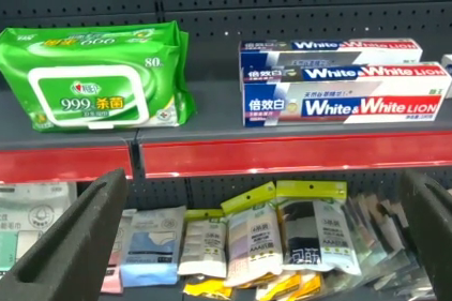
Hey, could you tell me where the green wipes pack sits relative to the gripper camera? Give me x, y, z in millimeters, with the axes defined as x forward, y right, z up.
371, -138, 123
